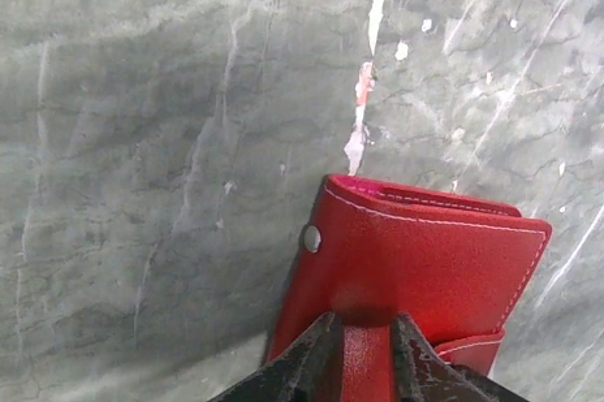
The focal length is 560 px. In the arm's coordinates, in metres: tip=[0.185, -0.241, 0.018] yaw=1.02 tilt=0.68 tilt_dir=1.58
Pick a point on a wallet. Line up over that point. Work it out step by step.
Wallet: pixel (417, 251)
Where the gripper would land: (363, 317)
Gap right in the picture ~ 0.015 m
Gap up in the picture ~ 0.017 m
Picture right, in the arm's axes = (cos(yaw), sin(yaw)) = (cos(1.02), sin(1.02)) = (0.523, 0.852)
Picture up, in the arm's axes = (-sin(yaw), cos(yaw)) = (-0.852, 0.523)
Move = gap right * picture right + gap up * picture up = 0.015 * (0.523, 0.852) + 0.017 * (-0.852, 0.523) = (-0.007, 0.022) m
New position = tip + move = (0.185, -0.241) + (-0.007, 0.022) = (0.178, -0.219) m
Distance to move = sqrt((-0.007)**2 + 0.022**2) = 0.023 m
Lined up already (within 0.02 m)? 0.023 >= 0.02, so no
